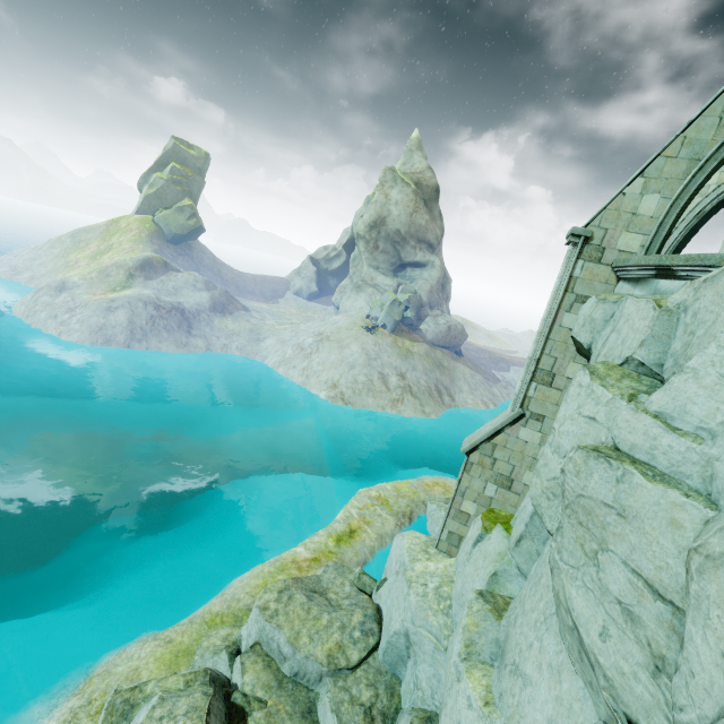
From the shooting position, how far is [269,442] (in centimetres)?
3189

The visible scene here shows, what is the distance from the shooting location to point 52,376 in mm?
31547

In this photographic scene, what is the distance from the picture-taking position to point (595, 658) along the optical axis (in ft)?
12.3

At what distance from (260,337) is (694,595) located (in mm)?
44809

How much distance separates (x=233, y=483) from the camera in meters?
24.4

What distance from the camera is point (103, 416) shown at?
30.8 metres

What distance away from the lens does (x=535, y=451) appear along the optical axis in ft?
33.2

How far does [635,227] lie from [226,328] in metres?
43.0

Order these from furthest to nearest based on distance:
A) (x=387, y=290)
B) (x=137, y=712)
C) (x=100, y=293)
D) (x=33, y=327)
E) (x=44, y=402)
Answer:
(x=387, y=290)
(x=100, y=293)
(x=33, y=327)
(x=44, y=402)
(x=137, y=712)

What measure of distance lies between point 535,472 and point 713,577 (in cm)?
349

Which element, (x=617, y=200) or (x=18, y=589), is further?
(x=18, y=589)

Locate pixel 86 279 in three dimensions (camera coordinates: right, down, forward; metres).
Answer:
(-31.46, -9.37, 41.34)

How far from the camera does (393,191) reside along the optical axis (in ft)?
169

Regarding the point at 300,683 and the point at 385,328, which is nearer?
the point at 300,683

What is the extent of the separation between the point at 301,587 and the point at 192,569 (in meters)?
8.66

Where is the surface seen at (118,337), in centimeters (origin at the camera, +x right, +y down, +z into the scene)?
(-2458, -245, 3650)

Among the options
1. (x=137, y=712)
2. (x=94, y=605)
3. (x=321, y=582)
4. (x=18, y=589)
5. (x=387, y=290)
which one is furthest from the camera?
(x=387, y=290)

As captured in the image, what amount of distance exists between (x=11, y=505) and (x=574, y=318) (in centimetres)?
3492

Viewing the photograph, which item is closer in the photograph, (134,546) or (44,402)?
(134,546)

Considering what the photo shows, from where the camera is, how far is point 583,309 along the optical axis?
7613 millimetres

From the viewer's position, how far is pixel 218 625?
12891 mm

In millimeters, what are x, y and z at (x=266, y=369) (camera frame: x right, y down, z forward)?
(-10868, 836, 41156)

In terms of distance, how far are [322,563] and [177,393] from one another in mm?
24457
